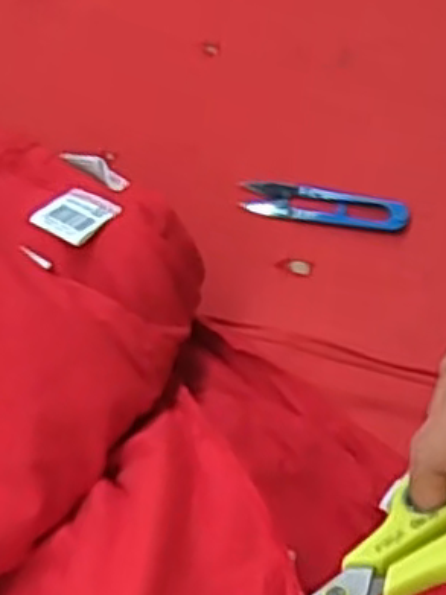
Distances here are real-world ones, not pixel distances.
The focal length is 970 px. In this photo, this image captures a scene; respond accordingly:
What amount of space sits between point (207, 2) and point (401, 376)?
0.29 m

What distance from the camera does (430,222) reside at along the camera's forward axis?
59.6 cm

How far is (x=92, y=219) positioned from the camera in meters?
0.48

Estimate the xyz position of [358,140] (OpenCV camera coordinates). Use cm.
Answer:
(8.8, -10.2, 62.0)

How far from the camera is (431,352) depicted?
56.4 centimetres

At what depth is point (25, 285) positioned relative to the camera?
0.45 m

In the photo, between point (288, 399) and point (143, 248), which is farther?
point (288, 399)

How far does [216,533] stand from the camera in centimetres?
43.3

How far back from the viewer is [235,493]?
45.6cm

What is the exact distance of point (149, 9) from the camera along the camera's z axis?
0.66 m

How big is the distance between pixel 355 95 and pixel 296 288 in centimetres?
14.8

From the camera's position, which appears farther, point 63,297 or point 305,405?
point 305,405

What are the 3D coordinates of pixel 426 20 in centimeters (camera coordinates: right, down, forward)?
(14.4, -19.6, 66.3)

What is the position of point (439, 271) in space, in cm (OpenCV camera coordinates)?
(13.2, -1.6, 58.3)

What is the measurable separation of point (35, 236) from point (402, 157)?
0.25 metres

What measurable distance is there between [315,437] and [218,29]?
0.29 m

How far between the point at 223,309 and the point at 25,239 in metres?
0.14

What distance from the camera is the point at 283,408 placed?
1.759ft

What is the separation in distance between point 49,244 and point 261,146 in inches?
7.56

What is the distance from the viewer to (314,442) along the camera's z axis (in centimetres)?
52.9
